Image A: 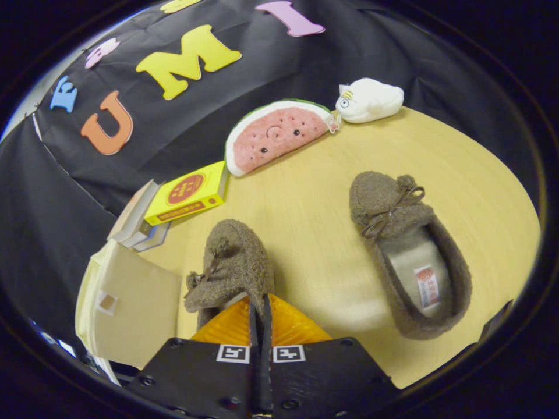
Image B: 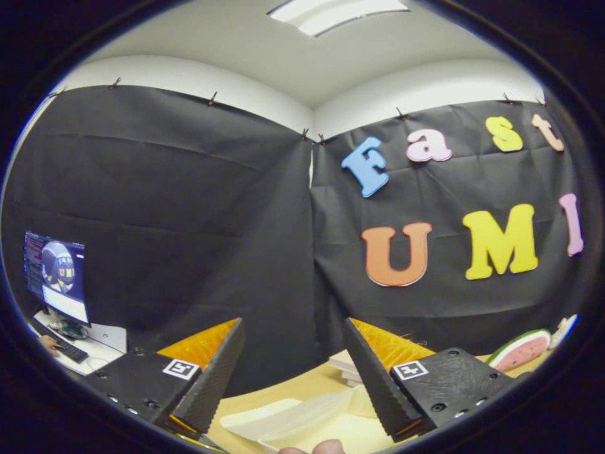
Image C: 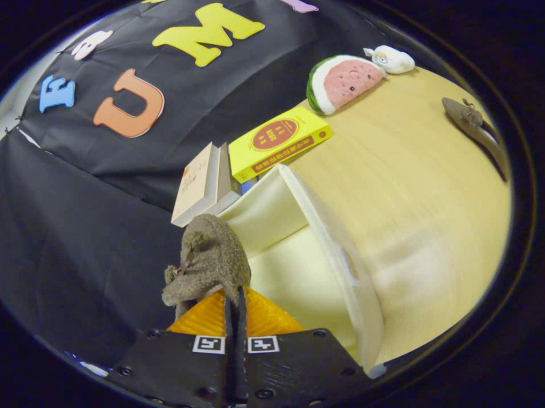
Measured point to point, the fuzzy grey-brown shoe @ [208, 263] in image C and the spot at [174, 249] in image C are 33.5 inches apart.
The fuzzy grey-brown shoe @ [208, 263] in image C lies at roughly 5.3 inches from the camera.
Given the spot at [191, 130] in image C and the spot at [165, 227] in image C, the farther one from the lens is the spot at [165, 227] in image C.
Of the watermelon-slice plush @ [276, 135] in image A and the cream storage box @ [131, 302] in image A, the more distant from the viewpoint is the watermelon-slice plush.
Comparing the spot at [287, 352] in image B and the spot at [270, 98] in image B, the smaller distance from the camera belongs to the spot at [287, 352] in image B.
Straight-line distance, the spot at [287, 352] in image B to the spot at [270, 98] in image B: 88.5 inches.
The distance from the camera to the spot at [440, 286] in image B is 26.3 inches.
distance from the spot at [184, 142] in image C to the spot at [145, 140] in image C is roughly 7.1 inches
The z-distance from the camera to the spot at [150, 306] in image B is 23.9 inches.
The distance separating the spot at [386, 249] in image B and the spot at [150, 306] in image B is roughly 43.5 inches.
